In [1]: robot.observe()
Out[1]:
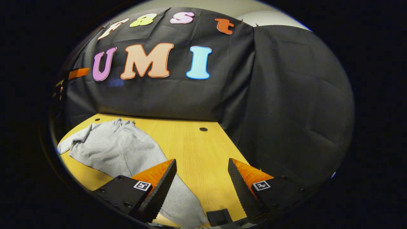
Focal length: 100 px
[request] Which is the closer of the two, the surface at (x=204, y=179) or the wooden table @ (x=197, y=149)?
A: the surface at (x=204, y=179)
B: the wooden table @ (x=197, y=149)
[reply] A
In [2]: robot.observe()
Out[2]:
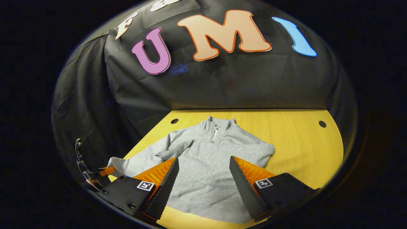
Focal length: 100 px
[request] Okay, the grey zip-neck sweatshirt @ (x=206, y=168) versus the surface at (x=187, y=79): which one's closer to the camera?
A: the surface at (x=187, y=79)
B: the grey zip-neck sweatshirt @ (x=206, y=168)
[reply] B
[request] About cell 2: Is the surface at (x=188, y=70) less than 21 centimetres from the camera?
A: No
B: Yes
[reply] A
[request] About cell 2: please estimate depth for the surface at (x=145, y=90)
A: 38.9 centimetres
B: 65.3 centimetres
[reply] B
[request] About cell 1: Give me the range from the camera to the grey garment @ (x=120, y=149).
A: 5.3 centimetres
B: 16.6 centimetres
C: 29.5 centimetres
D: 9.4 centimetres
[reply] C
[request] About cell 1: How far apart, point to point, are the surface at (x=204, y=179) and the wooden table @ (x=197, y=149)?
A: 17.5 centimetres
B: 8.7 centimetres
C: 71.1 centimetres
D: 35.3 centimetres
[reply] A
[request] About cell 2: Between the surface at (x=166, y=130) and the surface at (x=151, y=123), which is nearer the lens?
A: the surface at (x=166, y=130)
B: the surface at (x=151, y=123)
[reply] A
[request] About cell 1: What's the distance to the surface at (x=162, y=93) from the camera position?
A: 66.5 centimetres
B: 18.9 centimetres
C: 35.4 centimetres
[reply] A
